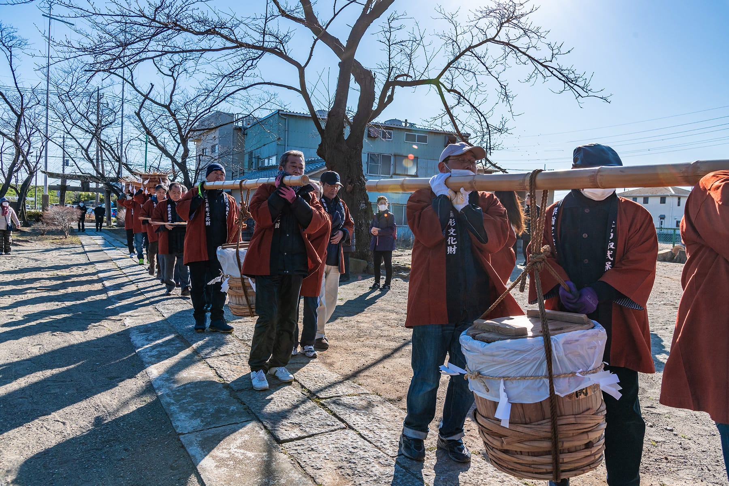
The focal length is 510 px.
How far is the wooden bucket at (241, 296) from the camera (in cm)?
455.5
